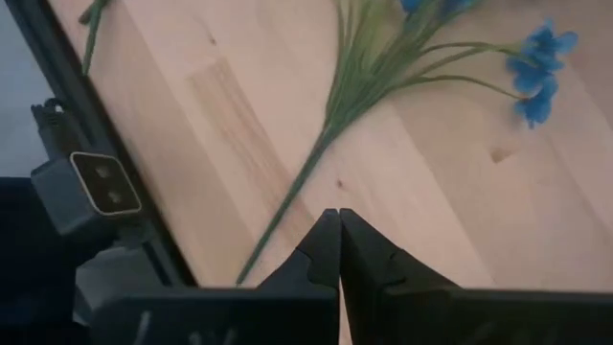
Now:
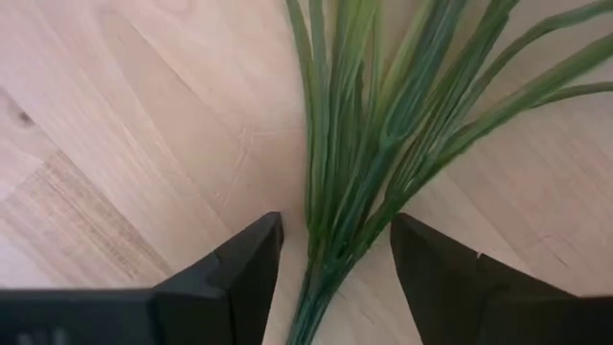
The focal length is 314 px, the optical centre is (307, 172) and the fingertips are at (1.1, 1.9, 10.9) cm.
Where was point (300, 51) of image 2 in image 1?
[339, 36]
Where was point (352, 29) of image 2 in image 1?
[363, 33]
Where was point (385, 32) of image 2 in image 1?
[377, 38]
